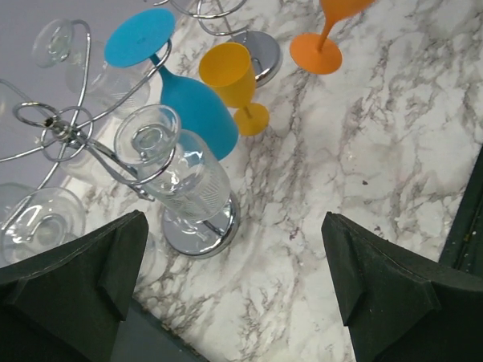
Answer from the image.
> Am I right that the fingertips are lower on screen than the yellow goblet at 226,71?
Yes
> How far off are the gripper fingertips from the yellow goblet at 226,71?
Roughly 16.2 inches
